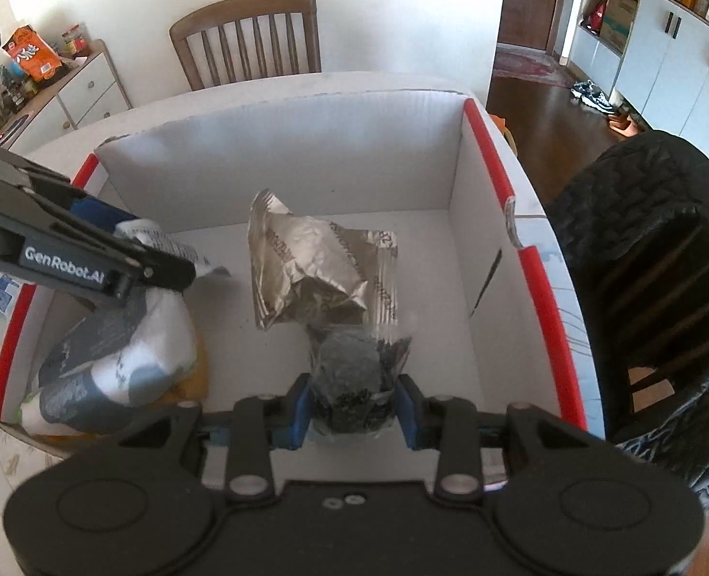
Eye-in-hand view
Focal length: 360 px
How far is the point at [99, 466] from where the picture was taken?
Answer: 50 millimeters
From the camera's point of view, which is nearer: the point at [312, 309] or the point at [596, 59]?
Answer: the point at [312, 309]
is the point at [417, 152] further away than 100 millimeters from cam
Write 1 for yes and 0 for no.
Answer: 1
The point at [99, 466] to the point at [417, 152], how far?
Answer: 244 millimeters
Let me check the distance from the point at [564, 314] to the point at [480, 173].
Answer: 126 millimeters
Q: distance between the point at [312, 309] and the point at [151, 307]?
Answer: 76 millimeters
